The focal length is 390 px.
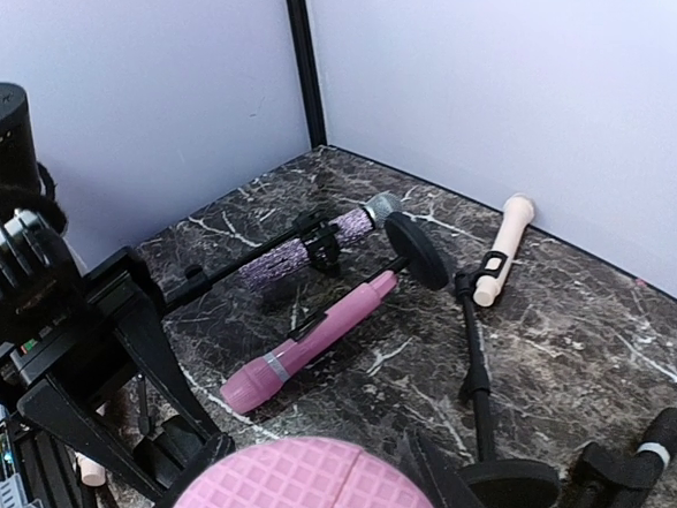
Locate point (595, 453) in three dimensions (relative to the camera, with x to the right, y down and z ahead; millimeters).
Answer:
(239, 182, 279)

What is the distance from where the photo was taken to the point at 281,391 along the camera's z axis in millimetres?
414

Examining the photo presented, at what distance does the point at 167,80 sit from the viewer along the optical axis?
2.021 ft

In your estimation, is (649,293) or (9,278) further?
(649,293)

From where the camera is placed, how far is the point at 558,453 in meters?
0.318

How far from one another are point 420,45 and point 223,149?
1.427 feet

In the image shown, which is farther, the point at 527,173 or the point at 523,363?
the point at 527,173

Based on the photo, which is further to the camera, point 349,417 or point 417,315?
point 417,315

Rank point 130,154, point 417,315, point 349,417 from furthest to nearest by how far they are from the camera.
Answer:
point 130,154 > point 417,315 > point 349,417

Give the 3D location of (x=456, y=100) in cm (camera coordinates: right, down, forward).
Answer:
(19.7, -25.1, 59.9)

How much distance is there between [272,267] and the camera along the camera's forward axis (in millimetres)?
491

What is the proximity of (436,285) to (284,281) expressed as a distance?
0.695ft

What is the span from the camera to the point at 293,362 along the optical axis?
399 millimetres

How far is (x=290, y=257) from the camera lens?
19.59 inches

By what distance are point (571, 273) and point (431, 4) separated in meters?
0.458

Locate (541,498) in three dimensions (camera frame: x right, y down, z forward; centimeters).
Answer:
(15.7, 18.4, 23.3)

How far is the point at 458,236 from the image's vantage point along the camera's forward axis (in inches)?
22.95

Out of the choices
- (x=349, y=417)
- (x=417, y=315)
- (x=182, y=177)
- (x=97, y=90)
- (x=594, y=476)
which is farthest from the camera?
(x=182, y=177)

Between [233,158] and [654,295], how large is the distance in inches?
31.66

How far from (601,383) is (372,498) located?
44.0 cm

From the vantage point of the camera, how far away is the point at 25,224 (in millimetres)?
83

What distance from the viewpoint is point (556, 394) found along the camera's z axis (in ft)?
1.206

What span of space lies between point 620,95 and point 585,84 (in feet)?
0.166
